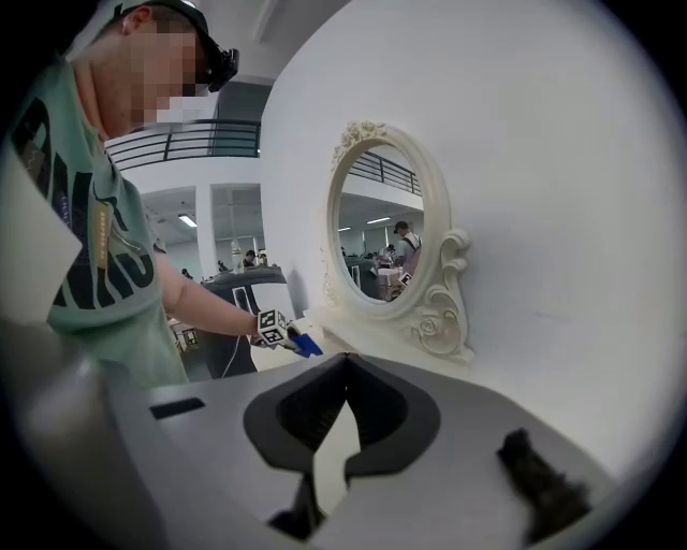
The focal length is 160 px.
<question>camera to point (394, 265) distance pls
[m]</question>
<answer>0.513 m</answer>
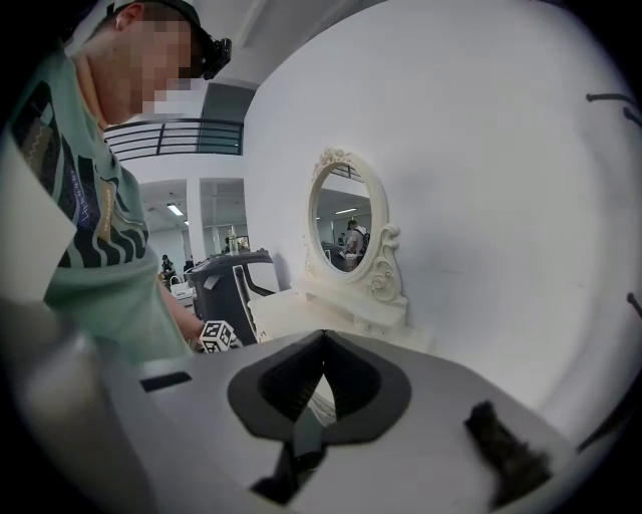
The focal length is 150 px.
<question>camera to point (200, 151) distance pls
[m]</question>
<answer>1.926 m</answer>
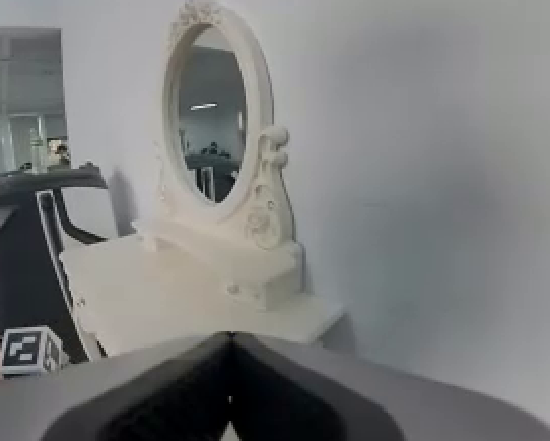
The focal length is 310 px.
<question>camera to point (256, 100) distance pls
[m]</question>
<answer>0.737 m</answer>
